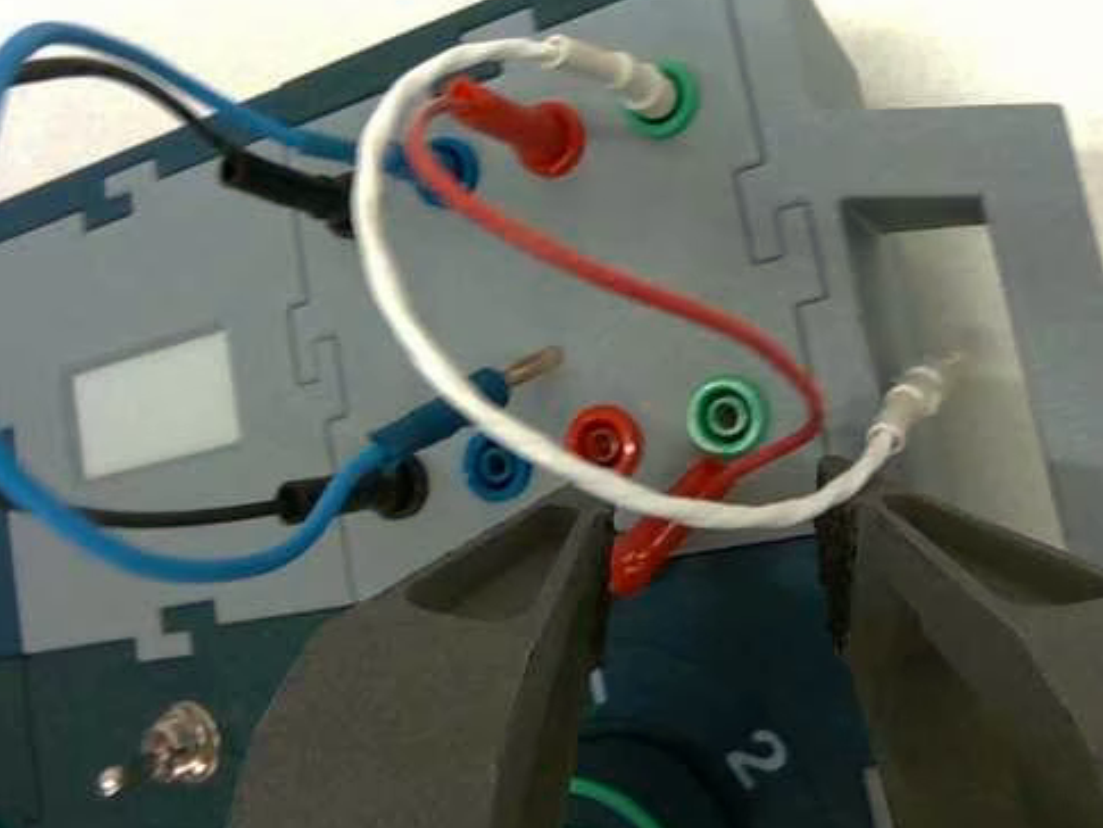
How far does the green socket lie from the point of view of this shot (centimeters)?

About 16.1 centimetres.

How much is the width of the green socket (centimeters)?

About 1.3 centimetres.

